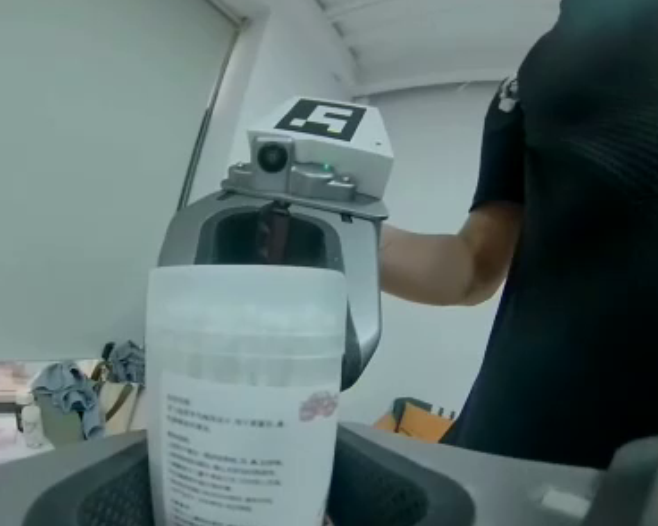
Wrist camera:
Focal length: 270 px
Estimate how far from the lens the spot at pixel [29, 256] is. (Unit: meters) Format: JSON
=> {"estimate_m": 0.59}
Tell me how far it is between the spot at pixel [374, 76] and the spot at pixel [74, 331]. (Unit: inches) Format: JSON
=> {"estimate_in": 100}
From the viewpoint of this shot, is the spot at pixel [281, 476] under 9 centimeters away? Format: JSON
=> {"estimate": true}
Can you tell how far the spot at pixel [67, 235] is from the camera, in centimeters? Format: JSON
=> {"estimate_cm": 71}
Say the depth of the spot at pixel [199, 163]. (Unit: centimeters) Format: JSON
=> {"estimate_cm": 119}
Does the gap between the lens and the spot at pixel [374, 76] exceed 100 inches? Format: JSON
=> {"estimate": false}
